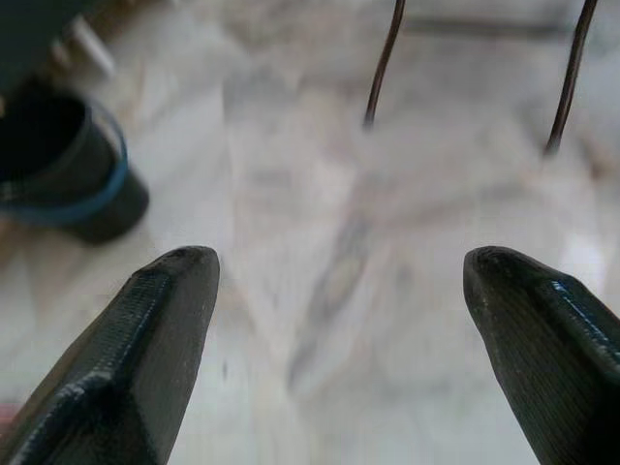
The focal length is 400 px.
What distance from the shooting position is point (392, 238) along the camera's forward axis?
83.4 cm

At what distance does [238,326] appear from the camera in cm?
81.2

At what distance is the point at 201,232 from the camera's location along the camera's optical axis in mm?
955

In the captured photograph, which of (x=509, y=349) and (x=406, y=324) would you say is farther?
(x=406, y=324)

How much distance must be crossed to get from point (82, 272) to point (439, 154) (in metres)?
0.911

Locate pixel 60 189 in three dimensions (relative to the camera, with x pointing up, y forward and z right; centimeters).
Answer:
(8.2, 82.3, -51.6)

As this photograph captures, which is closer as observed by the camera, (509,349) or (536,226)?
(509,349)

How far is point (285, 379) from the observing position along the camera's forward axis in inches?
29.10

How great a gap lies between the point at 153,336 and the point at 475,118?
1.021 meters

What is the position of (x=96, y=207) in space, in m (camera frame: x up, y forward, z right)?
(0.046, 0.878, -0.470)

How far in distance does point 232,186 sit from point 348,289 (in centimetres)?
41.3

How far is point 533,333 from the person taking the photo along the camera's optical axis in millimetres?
69

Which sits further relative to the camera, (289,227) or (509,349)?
(289,227)

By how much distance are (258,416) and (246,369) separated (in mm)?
89

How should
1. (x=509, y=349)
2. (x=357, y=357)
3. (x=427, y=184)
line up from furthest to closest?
(x=427, y=184) → (x=357, y=357) → (x=509, y=349)

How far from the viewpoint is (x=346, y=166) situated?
95.8cm

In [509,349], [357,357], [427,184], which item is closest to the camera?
[509,349]

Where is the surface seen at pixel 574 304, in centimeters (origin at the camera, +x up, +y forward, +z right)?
(-1.3, 6.6, 4.6)

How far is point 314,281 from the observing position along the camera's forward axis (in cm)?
82.6

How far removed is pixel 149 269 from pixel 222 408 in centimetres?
75.2

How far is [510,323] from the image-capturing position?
0.077 m

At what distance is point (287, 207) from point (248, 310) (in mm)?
260

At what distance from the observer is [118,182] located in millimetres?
900
